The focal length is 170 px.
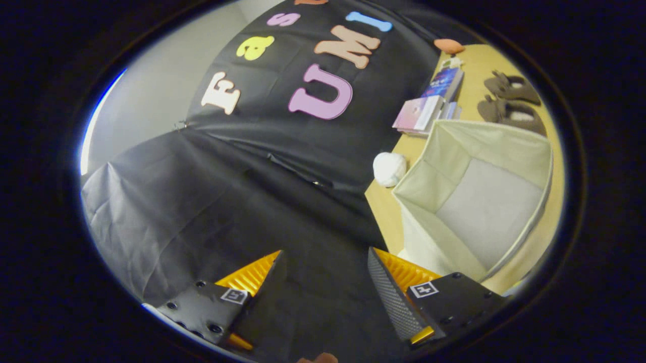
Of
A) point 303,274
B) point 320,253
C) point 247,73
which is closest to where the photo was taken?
point 303,274

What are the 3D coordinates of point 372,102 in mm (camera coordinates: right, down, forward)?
(236, -515, 734)

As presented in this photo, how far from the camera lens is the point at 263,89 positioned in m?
0.688

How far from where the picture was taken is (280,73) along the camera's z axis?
64.6 centimetres

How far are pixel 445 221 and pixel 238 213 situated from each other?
0.651m

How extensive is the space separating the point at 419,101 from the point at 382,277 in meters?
0.660

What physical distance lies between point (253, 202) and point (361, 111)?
0.718 metres

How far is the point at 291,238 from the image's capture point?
55.8 cm

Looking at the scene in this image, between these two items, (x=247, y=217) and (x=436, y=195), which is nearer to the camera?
(x=436, y=195)

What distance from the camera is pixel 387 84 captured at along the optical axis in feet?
2.224

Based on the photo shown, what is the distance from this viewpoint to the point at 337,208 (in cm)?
84.3

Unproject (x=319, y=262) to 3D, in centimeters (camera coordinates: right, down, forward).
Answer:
(-2.6, 29.3, 51.1)

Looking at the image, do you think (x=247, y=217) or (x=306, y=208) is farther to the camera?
(x=306, y=208)

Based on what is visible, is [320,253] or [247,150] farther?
[247,150]

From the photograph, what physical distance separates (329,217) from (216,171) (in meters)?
0.599

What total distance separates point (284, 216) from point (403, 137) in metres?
0.689

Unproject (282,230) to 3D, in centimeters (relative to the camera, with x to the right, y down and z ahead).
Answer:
(-16.2, 17.7, 57.2)

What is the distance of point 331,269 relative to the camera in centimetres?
50.2

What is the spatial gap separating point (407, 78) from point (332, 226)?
999 mm

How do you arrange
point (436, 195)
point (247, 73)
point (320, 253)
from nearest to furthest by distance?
point (436, 195), point (320, 253), point (247, 73)

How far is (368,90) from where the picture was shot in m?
0.702

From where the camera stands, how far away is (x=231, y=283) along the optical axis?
0.075m

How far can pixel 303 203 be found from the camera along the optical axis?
78.3 centimetres
